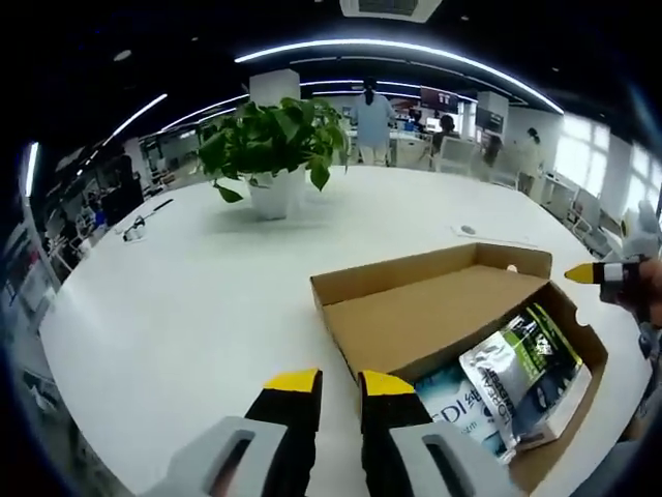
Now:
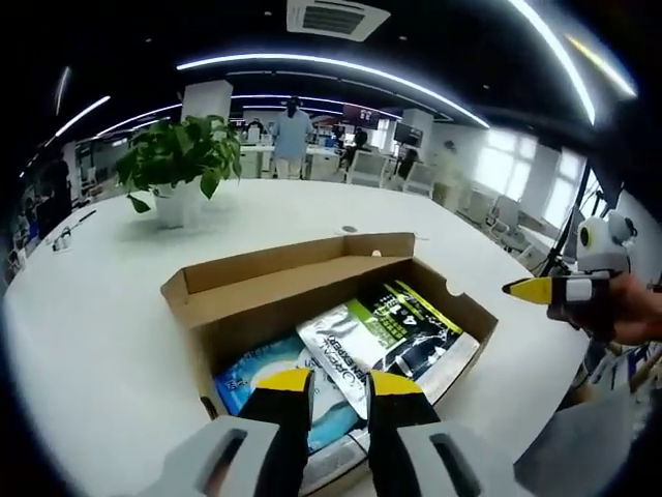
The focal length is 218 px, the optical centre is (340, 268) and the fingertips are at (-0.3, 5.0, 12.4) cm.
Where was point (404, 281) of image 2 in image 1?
[542, 305]
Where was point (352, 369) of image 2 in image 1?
[504, 401]
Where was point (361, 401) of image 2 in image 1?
[508, 432]
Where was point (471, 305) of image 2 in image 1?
[591, 337]
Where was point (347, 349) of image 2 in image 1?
[502, 381]
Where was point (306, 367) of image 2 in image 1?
[466, 400]
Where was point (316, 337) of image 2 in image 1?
[477, 368]
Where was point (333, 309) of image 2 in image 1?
[491, 337]
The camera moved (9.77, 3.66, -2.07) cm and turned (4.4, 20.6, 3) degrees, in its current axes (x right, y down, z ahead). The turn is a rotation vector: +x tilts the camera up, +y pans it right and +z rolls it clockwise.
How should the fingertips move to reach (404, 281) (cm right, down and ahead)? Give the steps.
Match in image 1: (542, 305)
Lens distortion: too large to triangulate
Depth ≈ 30.6 cm
Right of the camera ≈ 9.3 cm
Down from the camera ≈ 1.9 cm
Offset = (right, down, depth) - fingertips = (9.3, 1.9, 30.6) - (-0.3, 5.0, 12.4) = (9.6, -3.1, 18.2) cm
Between the fingers? no
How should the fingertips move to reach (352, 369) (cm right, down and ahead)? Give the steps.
Match in image 1: (504, 401)
Lens distortion: too large to triangulate
Depth ≈ 19.3 cm
Right of the camera ≈ 1.1 cm
Down from the camera ≈ 9.7 cm
Offset = (right, down, depth) - fingertips = (1.1, 9.7, 19.3) - (-0.3, 5.0, 12.4) = (1.4, 4.7, 6.9) cm
Between the fingers? no
